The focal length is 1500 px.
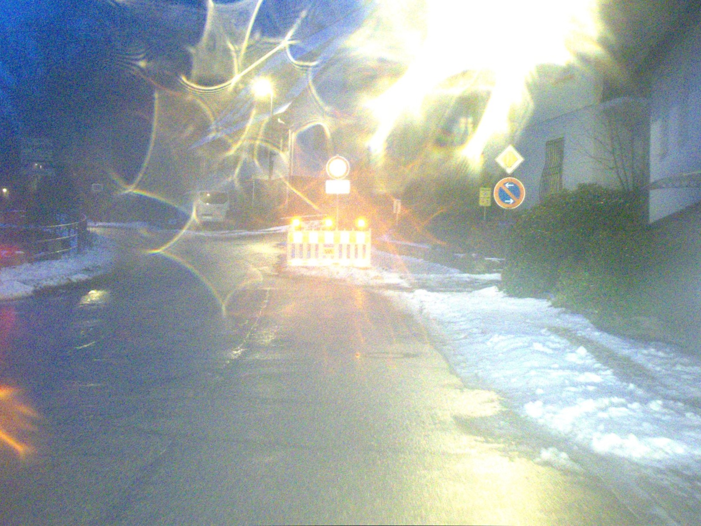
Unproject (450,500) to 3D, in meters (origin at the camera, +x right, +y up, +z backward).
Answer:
(0.58, -1.36, -8.68)

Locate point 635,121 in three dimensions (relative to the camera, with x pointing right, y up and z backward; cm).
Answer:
(631, 312, -3314)

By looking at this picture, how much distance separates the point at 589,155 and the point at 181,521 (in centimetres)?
2726

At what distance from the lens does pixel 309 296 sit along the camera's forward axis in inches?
1505

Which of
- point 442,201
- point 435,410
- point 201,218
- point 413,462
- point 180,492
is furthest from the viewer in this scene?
point 201,218

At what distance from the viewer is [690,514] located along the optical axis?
26.4 ft

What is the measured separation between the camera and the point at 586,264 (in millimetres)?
25236

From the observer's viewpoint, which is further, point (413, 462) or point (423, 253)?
point (423, 253)

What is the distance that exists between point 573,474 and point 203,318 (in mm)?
14332

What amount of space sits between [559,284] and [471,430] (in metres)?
14.1

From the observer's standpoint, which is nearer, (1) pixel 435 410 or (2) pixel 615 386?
(1) pixel 435 410

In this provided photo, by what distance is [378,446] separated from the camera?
34.7 feet

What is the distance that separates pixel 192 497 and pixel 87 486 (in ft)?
2.11

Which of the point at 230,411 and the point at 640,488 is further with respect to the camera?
the point at 230,411

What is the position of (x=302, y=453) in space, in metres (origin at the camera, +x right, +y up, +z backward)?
(-0.32, -1.28, -10.15)

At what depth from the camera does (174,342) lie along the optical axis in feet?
63.0

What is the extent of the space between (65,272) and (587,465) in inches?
948

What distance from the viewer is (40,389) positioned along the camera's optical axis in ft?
46.3

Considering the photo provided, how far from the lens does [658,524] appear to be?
26.2 feet

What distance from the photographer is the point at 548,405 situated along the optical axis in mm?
12527

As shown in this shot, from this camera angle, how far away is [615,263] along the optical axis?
68.4 feet

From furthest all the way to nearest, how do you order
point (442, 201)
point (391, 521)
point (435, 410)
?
point (442, 201)
point (435, 410)
point (391, 521)

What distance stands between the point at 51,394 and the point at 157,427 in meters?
2.54
